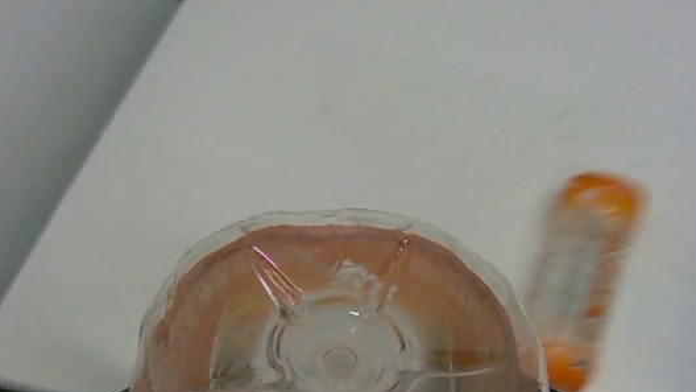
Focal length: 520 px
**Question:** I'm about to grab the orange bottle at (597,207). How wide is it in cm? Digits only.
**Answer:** 5.9

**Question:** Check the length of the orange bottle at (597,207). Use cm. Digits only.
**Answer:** 16.5

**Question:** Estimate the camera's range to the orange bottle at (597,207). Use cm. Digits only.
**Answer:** 41.3

